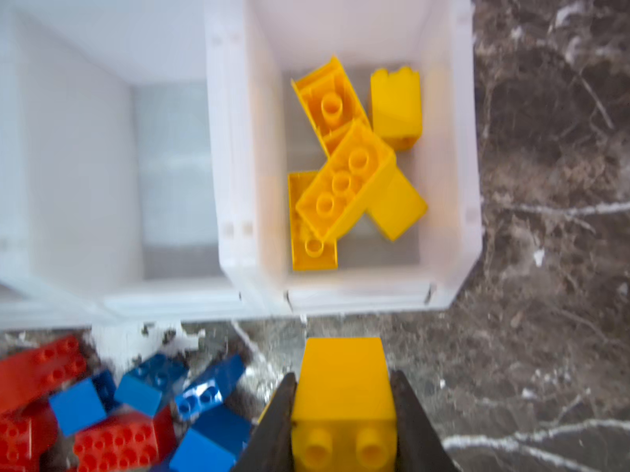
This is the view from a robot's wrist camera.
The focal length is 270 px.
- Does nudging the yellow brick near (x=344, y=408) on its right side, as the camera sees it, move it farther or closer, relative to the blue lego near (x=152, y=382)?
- closer
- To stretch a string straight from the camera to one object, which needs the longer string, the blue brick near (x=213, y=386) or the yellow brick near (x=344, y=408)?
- the blue brick
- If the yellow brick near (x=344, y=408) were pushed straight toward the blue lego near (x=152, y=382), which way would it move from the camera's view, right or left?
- left
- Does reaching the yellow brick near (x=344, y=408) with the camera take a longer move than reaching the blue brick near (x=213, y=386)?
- no
